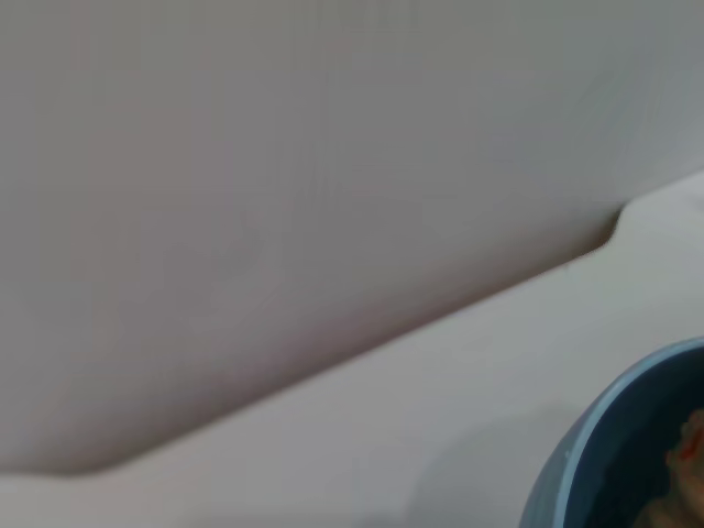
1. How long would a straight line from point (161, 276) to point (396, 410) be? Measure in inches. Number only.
5.2
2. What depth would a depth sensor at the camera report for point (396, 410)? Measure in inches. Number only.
12.8
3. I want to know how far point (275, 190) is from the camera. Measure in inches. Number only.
10.4
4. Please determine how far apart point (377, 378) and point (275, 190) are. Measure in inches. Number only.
4.8
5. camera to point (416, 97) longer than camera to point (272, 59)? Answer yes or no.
Yes.
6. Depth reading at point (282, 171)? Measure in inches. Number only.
10.3
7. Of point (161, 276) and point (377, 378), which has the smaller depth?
point (161, 276)
